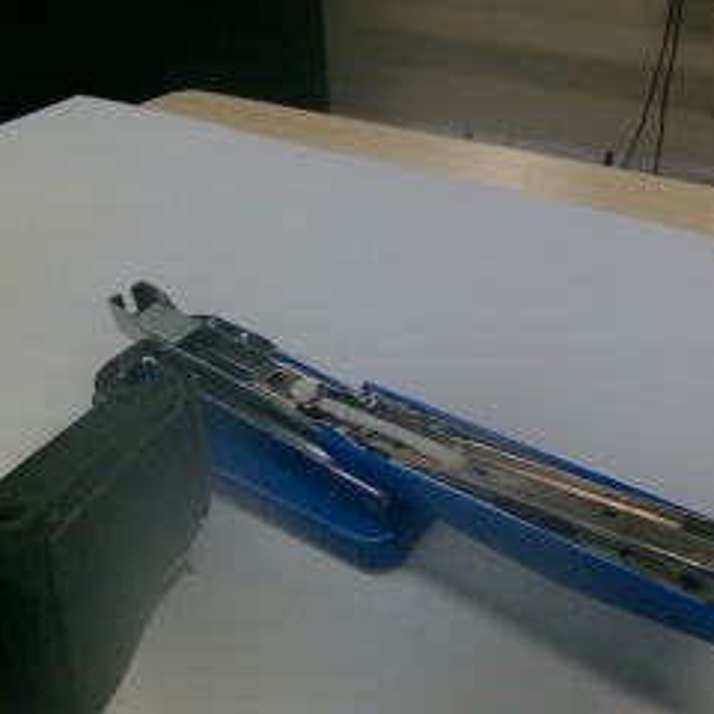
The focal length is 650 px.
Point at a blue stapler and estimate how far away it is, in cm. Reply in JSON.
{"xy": [343, 459], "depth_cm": 18.1}
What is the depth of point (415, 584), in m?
0.177
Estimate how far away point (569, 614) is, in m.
0.168
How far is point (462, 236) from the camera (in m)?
0.322
